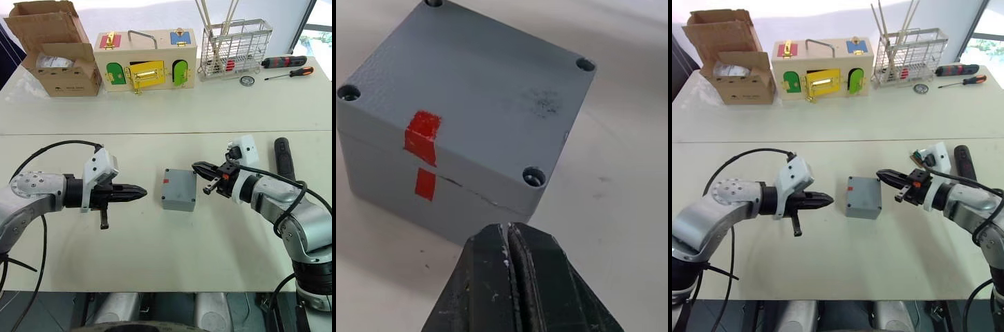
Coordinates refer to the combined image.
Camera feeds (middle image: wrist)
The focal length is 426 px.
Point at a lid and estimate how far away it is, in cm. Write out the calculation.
Pixel: (475, 87)
Endpoints: (372, 54), (563, 141)
Apparent size = sqrt((563 - 372)^2 + (141 - 54)^2) = 210 px
Physical size ≈ 7.3 cm
Distance = focal length * physical size / apparent size = 426 * 7.3 / 210 = 14.8 cm
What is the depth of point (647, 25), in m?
0.28
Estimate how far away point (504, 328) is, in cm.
6.3
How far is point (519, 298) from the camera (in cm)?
7.0
